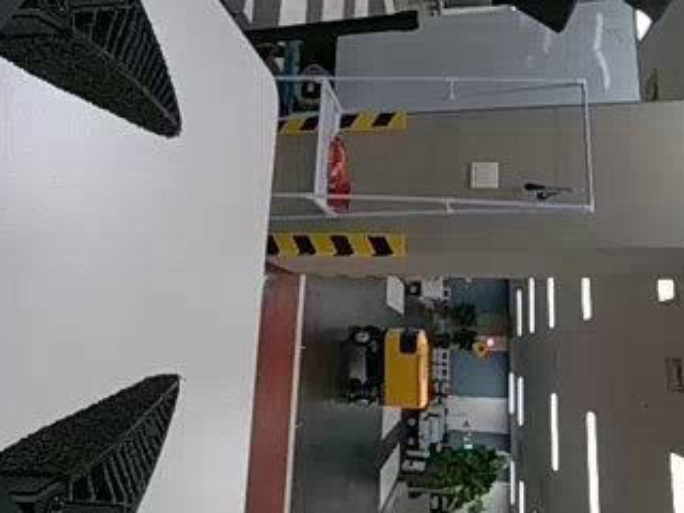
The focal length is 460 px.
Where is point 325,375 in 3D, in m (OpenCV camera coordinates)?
(-0.125, 0.970, 3.801)

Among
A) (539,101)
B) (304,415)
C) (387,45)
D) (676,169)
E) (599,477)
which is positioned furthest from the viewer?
(599,477)

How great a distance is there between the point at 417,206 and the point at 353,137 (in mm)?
505

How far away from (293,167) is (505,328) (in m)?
10.658

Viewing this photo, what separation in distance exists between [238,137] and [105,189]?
22.2 centimetres

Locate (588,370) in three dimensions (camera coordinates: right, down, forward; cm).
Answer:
(326.8, 151.6, 593.9)

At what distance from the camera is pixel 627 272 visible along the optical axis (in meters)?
2.397

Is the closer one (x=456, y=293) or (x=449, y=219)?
(x=449, y=219)

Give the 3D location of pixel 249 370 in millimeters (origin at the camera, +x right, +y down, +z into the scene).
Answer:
(-115, 142, 582)

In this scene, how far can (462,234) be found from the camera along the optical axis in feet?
6.882

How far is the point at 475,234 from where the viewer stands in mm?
2082

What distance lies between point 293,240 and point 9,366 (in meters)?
2.042

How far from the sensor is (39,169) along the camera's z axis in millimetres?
298

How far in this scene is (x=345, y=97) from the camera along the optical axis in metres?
2.354

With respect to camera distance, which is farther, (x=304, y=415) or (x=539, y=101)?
(x=304, y=415)

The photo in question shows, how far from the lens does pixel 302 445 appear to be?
3.271 m

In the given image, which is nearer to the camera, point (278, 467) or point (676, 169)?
point (676, 169)

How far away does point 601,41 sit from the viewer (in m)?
2.377

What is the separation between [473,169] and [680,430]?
9.442ft

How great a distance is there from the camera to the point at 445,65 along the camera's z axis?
8.469 ft

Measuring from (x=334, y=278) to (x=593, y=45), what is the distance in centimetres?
253.0

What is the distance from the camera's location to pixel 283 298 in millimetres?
2890

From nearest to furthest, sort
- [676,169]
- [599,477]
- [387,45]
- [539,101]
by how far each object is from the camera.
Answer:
[676,169] < [539,101] < [387,45] < [599,477]
